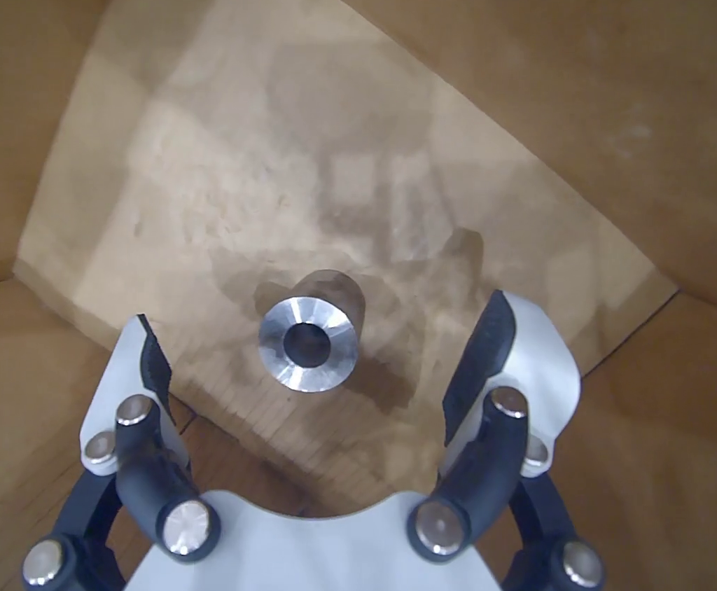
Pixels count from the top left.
Between the upright metal cylinder near (309,344) and the spot at (407,162), which is nearer the lens? upright metal cylinder near (309,344)
Which object has the greater depth, the spot at (318,17) or the spot at (60,301)? spot at (60,301)
Looking at this photo, what's the depth of the spot at (188,160) in metres? Number only. 0.166
What is the distance between the upright metal cylinder near (309,344) and the spot at (318,17), measured point to point in metres? Number only. 0.147
I need to know: is the spot at (383,249) over 0.2 meters from the camera? No.
